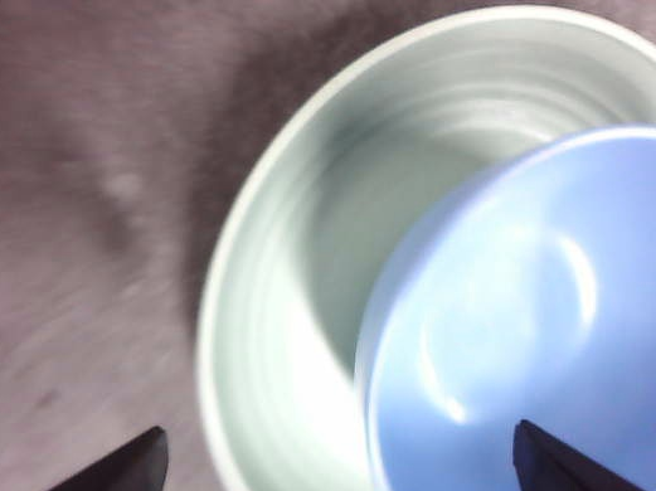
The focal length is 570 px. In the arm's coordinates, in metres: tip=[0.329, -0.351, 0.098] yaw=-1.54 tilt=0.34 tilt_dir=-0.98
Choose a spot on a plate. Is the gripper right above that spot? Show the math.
Plate: at (271, 379)
Where the gripper would land: (288, 361)
Error right in the picture ≈ -0.006 m
Error up in the picture ≈ -0.006 m
Picture right, in the arm's axes = (cos(yaw), sin(yaw)) = (cos(-1.54), sin(-1.54)) = (0.031, -1.000)
Picture up, in the arm's axes = (-sin(yaw), cos(yaw)) = (1.000, 0.031)
Move = error right * picture right + error up * picture up = -0.006 * (0.031, -1.000) + (-0.006) * (1.000, 0.031) = (-0.006, 0.006) m
Target = tip + move = (0.329, -0.351) + (-0.006, 0.006) = (0.323, -0.345) m
Distance to move = sqrt((-0.006)^2 + 0.006^2) = 0.008 m
Lined up (within 0.02 m)? 0.008 < 0.02, so yes
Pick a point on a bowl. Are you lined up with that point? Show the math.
Bowl: at (559, 351)
Where the gripper would land: (288, 361)
Error right in the picture ≈ 0.099 m
Error up in the picture ≈ -0.004 m
Picture right, in the arm's axes = (cos(yaw), sin(yaw)) = (cos(-1.54), sin(-1.54)) = (0.031, -1.000)
Picture up, in the arm's axes = (-sin(yaw), cos(yaw)) = (1.000, 0.031)
Move = error right * picture right + error up * picture up = 0.099 * (0.031, -1.000) + (-0.004) * (1.000, 0.031) = (-0.001, -0.099) m
Target = tip + move = (0.329, -0.351) + (-0.001, -0.099) = (0.328, -0.450) m
Distance to move = sqrt((-0.001)^2 + (-0.099)^2) = 0.099 m
Lined up (within 0.02 m)? 0.099 >= 0.02, so no
